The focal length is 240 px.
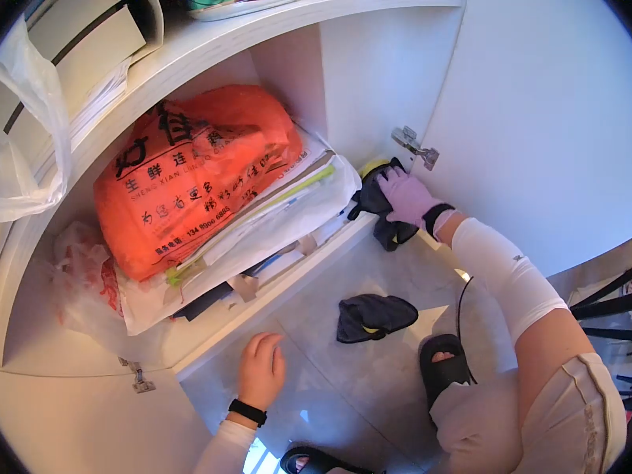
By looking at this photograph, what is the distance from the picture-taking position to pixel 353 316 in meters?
0.520

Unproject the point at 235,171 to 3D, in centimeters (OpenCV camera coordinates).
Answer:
(-9.7, -7.9, 27.7)

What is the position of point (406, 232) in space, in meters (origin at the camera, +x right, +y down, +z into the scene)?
(0.231, -0.011, 0.592)

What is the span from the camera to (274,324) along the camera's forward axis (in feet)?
1.845

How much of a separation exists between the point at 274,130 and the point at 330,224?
241 mm

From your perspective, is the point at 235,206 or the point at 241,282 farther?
the point at 241,282

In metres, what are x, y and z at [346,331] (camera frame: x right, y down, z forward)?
(0.068, 0.213, 0.514)

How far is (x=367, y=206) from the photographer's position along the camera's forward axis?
499mm

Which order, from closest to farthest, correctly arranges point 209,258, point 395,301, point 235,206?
point 235,206, point 209,258, point 395,301

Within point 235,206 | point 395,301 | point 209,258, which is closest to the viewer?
point 235,206

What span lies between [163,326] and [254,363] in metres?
0.255

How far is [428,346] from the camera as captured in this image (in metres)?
0.493

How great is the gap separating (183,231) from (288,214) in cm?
17.9

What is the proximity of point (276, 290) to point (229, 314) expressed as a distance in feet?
0.367

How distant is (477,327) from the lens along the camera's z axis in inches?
19.11

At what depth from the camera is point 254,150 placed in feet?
0.925

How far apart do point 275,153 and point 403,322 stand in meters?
0.460

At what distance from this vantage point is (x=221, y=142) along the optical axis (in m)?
0.254

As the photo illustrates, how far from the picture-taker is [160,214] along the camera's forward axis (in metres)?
0.250

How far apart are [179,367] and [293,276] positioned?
35.3 cm

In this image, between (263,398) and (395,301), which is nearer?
(263,398)

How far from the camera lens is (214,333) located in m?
0.464

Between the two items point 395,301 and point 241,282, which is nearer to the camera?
point 241,282
